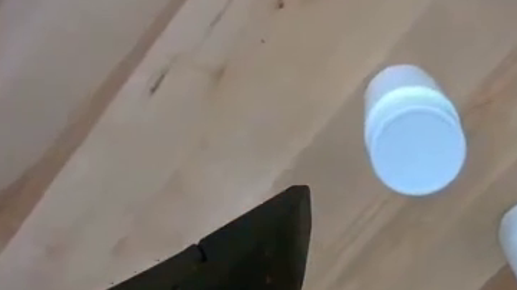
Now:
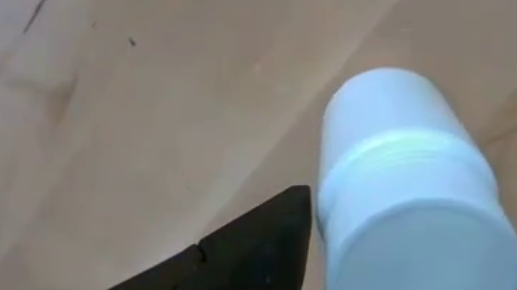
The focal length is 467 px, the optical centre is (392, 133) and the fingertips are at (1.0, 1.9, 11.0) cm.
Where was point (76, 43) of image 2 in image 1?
[232, 43]
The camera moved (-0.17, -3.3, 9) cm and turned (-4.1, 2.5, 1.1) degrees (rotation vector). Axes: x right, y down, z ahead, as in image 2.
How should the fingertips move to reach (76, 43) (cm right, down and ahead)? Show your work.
In image 1: (232, 43)
Lens distortion: small
Corrected for the turn = (232, 43) rotated by (4.1, -2.5, -1.1) degrees = (204, 9)
Parallax in x = 204 - 76 = 128 px
Pixels from centre = 204 - 392 = -188 px
Depth = (focal length · move right - pixels from centre · move ahead) / parallax = (467 · (-0.17) - (-188) · 9) / 128 = (-79.39 - (-1692)) / 128 = 1612.61 / 128 = 12.6 cm
Right of the camera = (x - centre x) · depth / focal length = (76 - 392) · 12.6 / 467 = -8.5 cm
Down from the camera = (y - centre y) · depth / focal length = (43 - 133) · 12.6 / 467 = -2.4 cm
From the fingertips = (right, down, depth) - fingertips = (-8.5, -2.4, 12.6) - (1.0, 1.9, 11.0) = (-9.5, -4.3, 1.6) cm
If I closed now, would that point be between the fingertips? no
